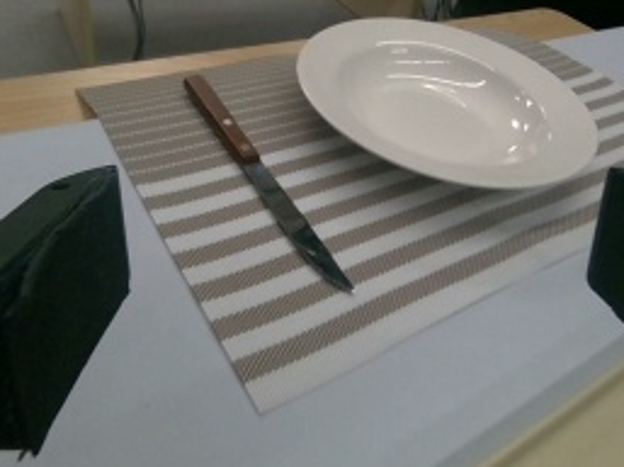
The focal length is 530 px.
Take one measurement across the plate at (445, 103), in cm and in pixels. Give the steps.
Physical span ≈ 20.8 cm
Opposite edges: (299, 54), (594, 152)
Apparent span = √((594 − 299)² + (152 − 54)²) = 311 px
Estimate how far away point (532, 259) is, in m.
0.31
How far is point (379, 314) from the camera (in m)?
0.26
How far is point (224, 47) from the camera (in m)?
1.88
